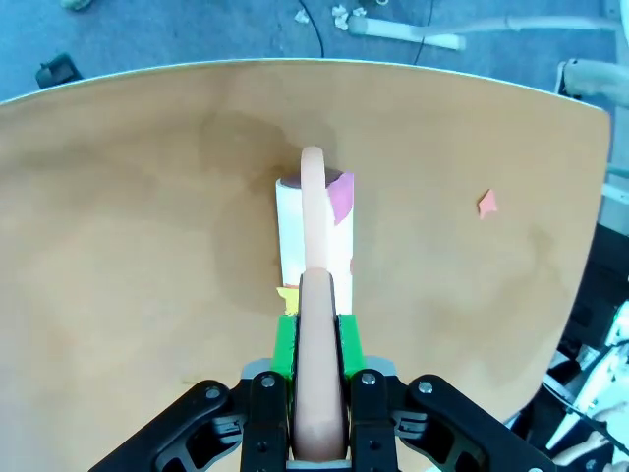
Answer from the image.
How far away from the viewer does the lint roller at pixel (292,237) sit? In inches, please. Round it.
Around 8 in.
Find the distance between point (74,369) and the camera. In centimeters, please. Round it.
Around 21 cm.
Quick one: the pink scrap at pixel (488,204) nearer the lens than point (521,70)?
Yes.
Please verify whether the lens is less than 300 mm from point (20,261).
Yes.
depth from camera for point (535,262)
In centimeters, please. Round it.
Around 40 cm.
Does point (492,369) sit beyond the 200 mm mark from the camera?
Yes.
